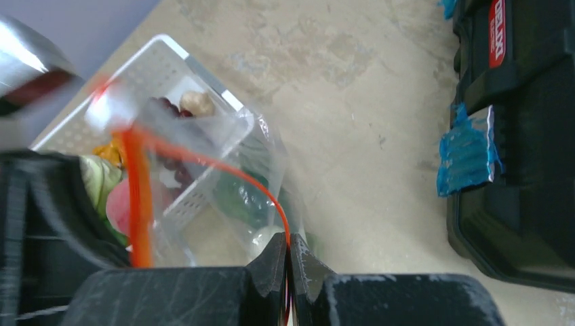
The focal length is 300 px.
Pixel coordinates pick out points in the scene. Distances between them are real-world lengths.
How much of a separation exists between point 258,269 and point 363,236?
0.305 m

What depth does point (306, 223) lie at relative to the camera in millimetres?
389

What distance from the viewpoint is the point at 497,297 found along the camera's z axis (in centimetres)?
33.0

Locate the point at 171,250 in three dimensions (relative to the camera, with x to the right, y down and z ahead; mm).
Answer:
(-167, 116, 405)

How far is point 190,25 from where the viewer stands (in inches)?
20.16

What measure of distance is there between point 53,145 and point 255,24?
35.0 centimetres

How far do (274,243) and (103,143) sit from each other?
0.446m

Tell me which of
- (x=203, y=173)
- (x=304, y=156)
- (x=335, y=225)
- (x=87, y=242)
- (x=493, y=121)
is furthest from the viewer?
(x=304, y=156)

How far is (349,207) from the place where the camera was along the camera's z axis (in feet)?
1.263

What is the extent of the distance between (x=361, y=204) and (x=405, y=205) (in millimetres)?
54

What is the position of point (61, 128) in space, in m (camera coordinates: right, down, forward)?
(-0.313, -0.052, 0.394)

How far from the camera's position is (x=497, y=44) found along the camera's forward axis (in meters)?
0.262

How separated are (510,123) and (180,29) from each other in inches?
20.02

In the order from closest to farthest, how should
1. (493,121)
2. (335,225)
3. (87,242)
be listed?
(87,242) → (493,121) → (335,225)

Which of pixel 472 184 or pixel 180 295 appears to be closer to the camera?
pixel 180 295

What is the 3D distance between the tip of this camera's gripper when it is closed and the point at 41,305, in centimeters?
13.4

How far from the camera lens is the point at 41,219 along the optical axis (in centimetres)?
14.7

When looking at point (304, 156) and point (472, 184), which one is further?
point (304, 156)

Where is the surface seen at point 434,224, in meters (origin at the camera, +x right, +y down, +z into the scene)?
(0.176, 0.071, 0.362)

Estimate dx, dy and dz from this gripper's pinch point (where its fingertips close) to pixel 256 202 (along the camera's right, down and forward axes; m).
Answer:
(-0.048, 0.013, 0.266)

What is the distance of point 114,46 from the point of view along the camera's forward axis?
21.32 inches

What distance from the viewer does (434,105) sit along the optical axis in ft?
1.319

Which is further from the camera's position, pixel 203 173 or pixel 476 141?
pixel 203 173

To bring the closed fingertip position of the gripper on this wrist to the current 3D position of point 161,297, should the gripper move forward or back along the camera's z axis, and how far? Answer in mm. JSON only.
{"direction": "back", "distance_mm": 114}

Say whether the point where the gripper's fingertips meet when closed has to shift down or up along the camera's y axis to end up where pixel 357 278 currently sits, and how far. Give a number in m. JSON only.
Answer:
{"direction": "up", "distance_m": 0.023}

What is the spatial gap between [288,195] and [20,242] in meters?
0.292

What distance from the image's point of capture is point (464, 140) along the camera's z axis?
0.862 ft
